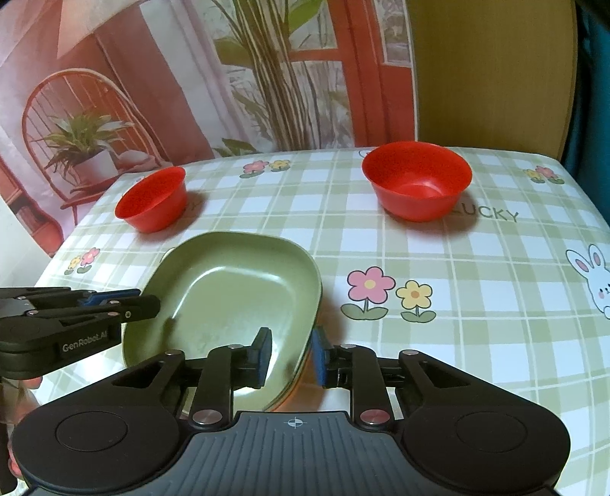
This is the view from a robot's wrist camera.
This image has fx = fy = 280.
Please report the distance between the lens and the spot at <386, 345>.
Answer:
20.5 cm
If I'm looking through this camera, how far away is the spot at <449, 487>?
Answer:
3.3 cm
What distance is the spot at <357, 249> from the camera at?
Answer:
27.3 cm
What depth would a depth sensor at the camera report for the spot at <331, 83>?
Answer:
37.9 cm
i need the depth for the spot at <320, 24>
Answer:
30.3 cm
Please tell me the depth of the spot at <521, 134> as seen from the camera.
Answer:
34.8 cm
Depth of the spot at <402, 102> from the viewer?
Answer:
37.5 cm
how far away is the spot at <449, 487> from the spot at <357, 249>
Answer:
24.8 cm
